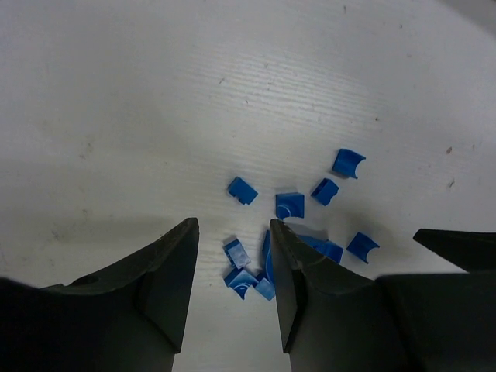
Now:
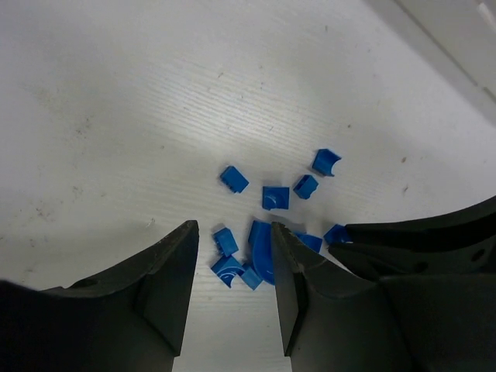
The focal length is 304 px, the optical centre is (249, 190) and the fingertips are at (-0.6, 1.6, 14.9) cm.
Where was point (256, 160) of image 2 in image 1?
[266, 167]
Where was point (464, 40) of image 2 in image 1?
out of view
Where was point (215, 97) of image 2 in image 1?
[217, 105]
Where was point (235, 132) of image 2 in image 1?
[242, 141]
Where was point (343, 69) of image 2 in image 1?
[367, 55]
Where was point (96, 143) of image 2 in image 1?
[100, 166]
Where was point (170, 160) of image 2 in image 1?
[175, 176]
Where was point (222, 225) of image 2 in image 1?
[233, 236]
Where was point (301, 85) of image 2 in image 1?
[316, 80]
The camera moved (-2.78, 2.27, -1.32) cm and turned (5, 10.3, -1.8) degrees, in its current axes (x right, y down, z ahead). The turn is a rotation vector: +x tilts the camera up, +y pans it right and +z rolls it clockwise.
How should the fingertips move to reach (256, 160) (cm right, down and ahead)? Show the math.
In image 1: (266, 167)
Lens distortion: small
Corrected for the turn = (266, 167) rotated by (-5, -10.3, 1.8) degrees = (211, 193)
Parallax in x = 211 - 256 = -45 px
Pixels from centre = 211 - 249 = -38 px
Depth = (focal length · move right - pixels from centre · move ahead) / parallax = (304 · (-2.78) - (-38) · (-1.32)) / (-45) = (-845.12 - 50.16) / (-45) = -895.28 / (-45) = 19.9 cm
Right of the camera = (x - centre x) · depth / focal length = (256 - 249) · 19.9 / 304 = 0.5 cm
Down from the camera = (y - centre y) · depth / focal length = (160 - 190) · 19.9 / 304 = -2.0 cm
From the fingertips = (right, down, depth) - fingertips = (0.5, -2.0, 19.9) - (-0.6, 1.6, 14.9) = (1.1, -3.6, 5.0) cm
Between the fingers? no
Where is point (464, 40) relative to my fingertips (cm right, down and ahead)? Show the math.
In image 1: out of view, so can't triangulate
Depth by eye ≈ 25.4 cm
Right of the camera ≈ 18.2 cm
Down from the camera ≈ -12.7 cm
From the fingertips = (right, down, depth) - fingertips = (18.2, -12.7, 25.4) - (-0.6, 1.6, 14.9) = (18.8, -14.3, 10.5) cm
Between the fingers? no
